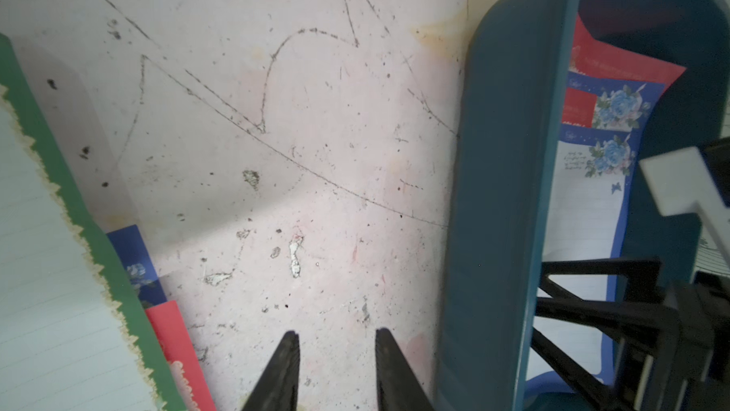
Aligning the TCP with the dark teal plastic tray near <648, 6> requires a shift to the right.
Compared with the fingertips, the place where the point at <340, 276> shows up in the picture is higher.
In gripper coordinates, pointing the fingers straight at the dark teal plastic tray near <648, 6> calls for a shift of 22.7 centimetres to the right and 11.2 centimetres up.
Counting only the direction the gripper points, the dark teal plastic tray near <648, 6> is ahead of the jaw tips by 17.1 centimetres.
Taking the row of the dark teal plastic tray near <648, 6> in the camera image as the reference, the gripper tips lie below it.
